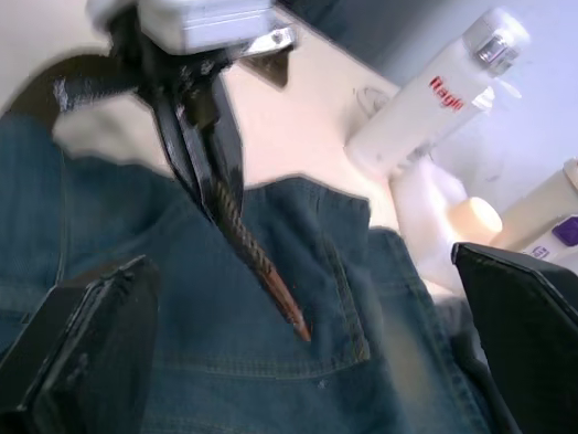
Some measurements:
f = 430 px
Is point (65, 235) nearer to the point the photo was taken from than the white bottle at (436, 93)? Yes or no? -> Yes
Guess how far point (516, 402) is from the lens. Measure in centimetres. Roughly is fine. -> 8
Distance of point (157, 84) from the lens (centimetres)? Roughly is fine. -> 18
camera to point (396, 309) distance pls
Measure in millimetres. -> 403
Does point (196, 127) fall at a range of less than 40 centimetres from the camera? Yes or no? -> Yes
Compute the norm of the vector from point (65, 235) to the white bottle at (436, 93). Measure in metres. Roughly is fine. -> 0.38
